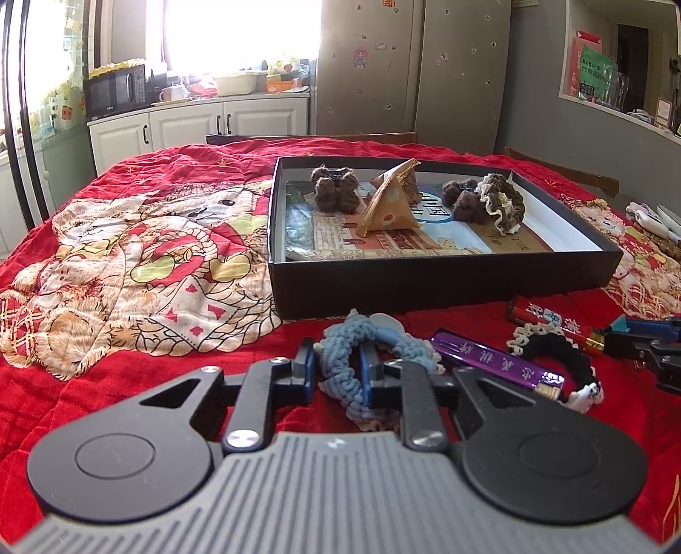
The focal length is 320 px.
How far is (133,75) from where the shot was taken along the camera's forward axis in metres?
1.233

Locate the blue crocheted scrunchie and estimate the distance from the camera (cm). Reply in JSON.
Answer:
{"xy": [341, 362], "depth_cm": 13.0}

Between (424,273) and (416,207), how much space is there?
0.160 m

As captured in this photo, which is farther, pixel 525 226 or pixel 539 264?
pixel 525 226

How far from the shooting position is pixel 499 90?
1229 millimetres

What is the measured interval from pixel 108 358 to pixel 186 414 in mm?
132

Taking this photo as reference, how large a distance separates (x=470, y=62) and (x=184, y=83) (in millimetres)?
1584

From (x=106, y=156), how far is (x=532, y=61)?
2.389m

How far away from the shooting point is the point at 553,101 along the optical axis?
3.278ft

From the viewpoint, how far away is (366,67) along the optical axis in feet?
3.729

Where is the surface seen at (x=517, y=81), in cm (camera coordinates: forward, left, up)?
(118.3, -89.7, 94.5)

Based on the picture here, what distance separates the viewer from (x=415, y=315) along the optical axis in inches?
7.76

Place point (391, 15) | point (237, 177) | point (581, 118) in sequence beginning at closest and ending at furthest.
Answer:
point (237, 177) < point (581, 118) < point (391, 15)

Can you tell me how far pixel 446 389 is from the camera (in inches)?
3.45

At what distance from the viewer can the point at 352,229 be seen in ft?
0.908

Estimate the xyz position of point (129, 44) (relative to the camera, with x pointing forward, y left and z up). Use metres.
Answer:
(1.358, 1.397, 1.514)

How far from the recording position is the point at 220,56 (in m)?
1.628

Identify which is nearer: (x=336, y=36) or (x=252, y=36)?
(x=336, y=36)
